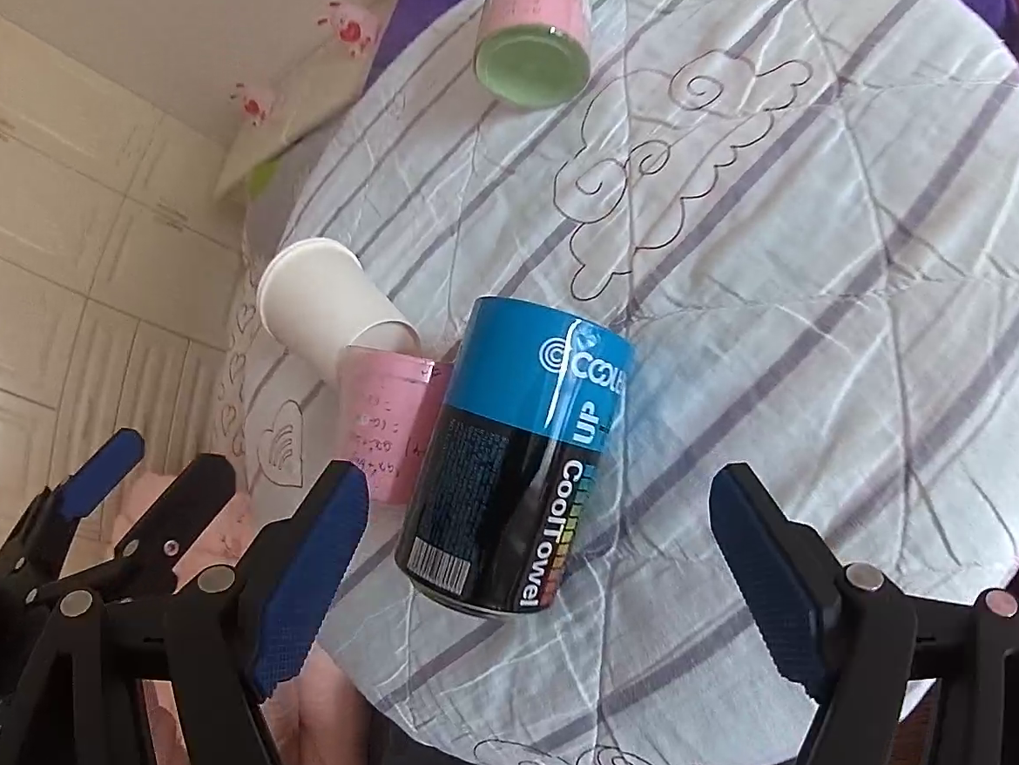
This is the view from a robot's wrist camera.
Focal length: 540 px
(1) Does the blue canister measure less than 10 cm from side to side? Yes or no?
Solution: Yes.
(2) How far would I have to move to get from the blue canister at 534,404 to the white cup at 316,298 in a straight line?
Solution: That's roughly 16.1 cm.
(3) What's farther from the viewpoint: the white cup at 316,298 or the blue canister?
Solution: The white cup, I'd say.
